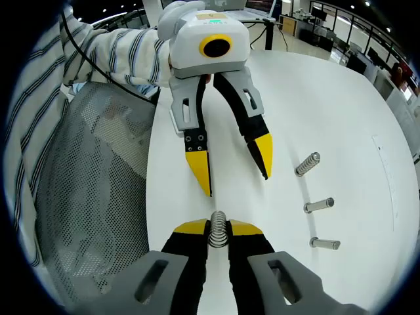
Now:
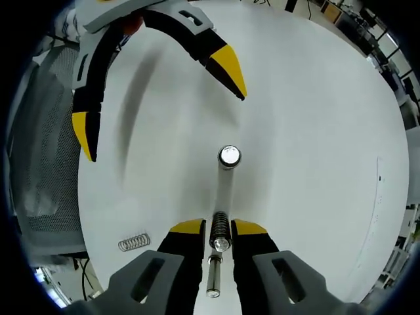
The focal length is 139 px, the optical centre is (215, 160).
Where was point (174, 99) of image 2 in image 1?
hidden
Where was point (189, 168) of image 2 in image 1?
[280, 183]
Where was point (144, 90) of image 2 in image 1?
[216, 136]
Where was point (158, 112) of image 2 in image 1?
[240, 152]
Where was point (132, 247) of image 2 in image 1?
hidden
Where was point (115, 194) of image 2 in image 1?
hidden
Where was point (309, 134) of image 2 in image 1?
[329, 141]
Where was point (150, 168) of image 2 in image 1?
[251, 193]
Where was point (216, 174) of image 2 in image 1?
[296, 181]
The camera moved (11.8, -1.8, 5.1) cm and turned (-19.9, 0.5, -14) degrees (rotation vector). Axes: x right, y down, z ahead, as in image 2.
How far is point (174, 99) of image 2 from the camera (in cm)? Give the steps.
Same point in image 1: hidden, so can't triangulate
Depth ~ 15.3 cm
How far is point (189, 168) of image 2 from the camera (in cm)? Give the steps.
Same point in image 1: (280, 183)
Lens distortion: too large to triangulate
Depth ~ 14.4 cm
